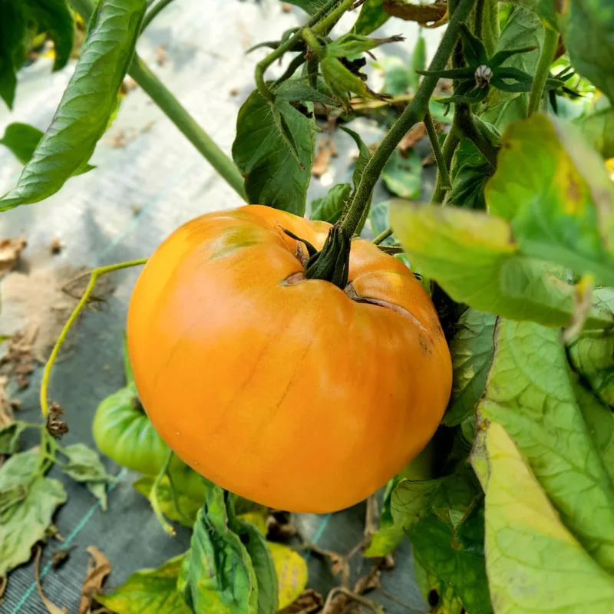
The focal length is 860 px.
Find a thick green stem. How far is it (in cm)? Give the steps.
Location: (187, 125)
Edges: (132, 62), (244, 199)
Span in pixels = sqrt((244 - 132)^2 + (199 - 62)^2) = 177 px
Real span ≈ 7.8 cm
Distance from the camera = focal length * real span / span in pixels = 860 * 7.8 / 177 = 37.9 cm
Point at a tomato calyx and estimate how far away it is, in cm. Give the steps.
Location: (328, 257)
Edges: (328, 231), (341, 289)
Span in pixels = sqrt((341 - 328)^2 + (289 - 231)^2) = 59 px
Real span ≈ 1.8 cm
Distance from the camera = focal length * real span / span in pixels = 860 * 1.8 / 59 = 26.2 cm
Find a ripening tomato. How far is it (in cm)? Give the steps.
Location: (286, 361)
Edges: (139, 278), (427, 442)
Span in pixels = sqrt((427 - 139)^2 + (442 - 278)^2) = 331 px
Real span ≈ 9.8 cm
Distance from the camera = focal length * real span / span in pixels = 860 * 9.8 / 331 = 25.5 cm
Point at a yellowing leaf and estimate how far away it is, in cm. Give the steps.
Location: (288, 572)
Edges: (282, 544), (293, 600)
Span in pixels = sqrt((293 - 282)^2 + (600 - 544)^2) = 57 px
Real span ≈ 2.8 cm
Distance from the camera = focal length * real span / span in pixels = 860 * 2.8 / 57 = 42.2 cm
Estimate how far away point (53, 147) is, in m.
0.257
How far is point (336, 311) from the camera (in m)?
0.254
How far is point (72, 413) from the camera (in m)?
0.540
